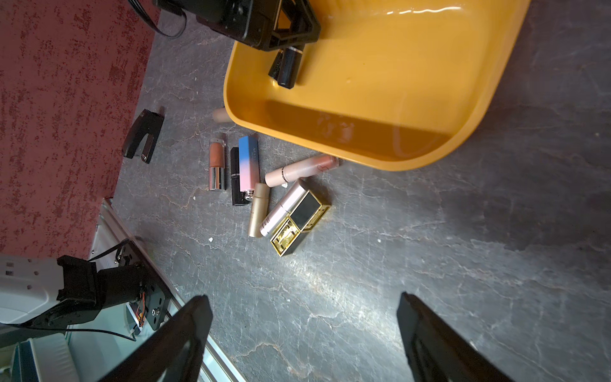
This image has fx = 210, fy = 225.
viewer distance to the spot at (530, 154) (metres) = 0.16
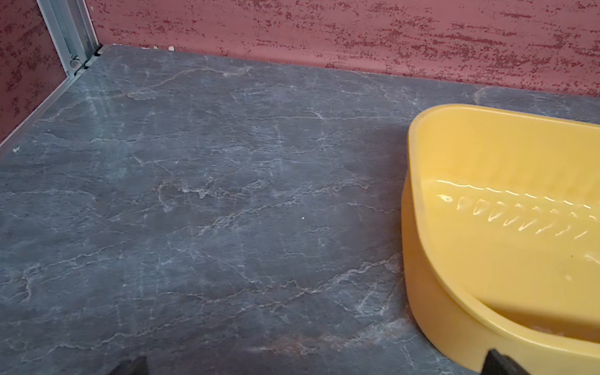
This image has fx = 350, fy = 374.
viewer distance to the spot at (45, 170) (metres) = 0.27
